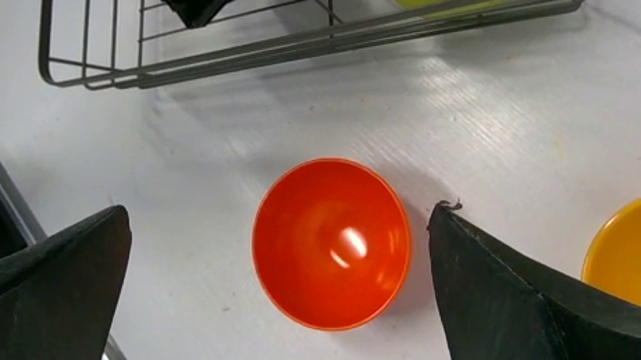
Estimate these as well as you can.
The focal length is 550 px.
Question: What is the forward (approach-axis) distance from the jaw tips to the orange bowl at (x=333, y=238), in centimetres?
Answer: 12.5 centimetres.

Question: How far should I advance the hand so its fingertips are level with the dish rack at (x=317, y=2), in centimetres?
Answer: 29.7 centimetres.

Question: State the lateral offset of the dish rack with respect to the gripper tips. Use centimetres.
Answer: 2.0 centimetres to the right.

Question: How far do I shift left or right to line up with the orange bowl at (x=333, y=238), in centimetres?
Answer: 3.1 centimetres to the right.

